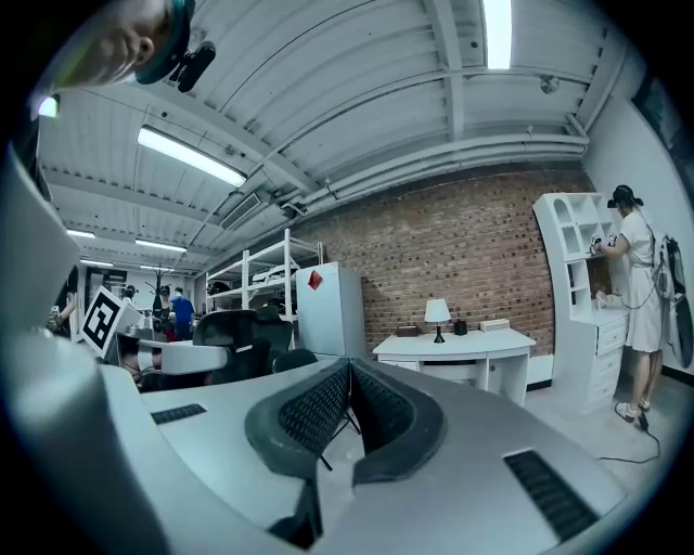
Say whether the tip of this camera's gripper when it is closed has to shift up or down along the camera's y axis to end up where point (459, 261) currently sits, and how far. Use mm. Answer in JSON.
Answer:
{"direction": "up", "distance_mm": 239}

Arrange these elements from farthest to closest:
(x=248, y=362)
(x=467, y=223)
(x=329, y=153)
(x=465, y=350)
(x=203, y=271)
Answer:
1. (x=203, y=271)
2. (x=329, y=153)
3. (x=467, y=223)
4. (x=465, y=350)
5. (x=248, y=362)

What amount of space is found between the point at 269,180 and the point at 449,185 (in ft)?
7.87

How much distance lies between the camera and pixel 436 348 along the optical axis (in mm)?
1128

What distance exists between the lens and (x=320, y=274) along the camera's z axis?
153.7 centimetres

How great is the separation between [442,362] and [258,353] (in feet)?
5.27

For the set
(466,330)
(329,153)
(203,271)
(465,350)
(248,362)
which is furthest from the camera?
(203,271)

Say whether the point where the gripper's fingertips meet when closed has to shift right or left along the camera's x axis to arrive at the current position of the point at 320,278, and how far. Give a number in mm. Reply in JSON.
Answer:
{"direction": "left", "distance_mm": 265}

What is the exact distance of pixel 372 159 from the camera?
1834 mm

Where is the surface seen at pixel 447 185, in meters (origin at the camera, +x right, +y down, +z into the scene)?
(1.158, -1.109, 1.622)

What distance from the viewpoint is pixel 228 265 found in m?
3.79

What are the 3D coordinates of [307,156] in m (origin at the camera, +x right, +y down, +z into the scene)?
(-0.525, -1.544, 1.749)

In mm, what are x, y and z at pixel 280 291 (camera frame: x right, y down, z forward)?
(-1060, 177, 2415)

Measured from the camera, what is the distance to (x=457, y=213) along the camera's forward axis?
5.115 ft

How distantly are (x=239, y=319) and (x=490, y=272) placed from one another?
6.751ft

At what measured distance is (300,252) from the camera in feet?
6.99

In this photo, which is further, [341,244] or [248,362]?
[341,244]

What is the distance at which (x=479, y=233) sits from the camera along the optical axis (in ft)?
4.71

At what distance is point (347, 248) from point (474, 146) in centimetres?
193.2

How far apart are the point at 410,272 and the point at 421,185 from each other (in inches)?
43.21

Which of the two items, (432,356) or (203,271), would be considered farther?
(203,271)

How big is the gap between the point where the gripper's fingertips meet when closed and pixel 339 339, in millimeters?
1373

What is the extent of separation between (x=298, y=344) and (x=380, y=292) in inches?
43.15

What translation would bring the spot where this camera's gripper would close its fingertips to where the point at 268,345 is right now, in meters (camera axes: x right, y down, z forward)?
(-0.460, 0.326, 0.751)

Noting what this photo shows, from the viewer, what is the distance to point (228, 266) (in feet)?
12.40

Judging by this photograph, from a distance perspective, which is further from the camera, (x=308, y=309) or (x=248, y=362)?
(x=308, y=309)

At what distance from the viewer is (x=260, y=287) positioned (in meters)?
1.94
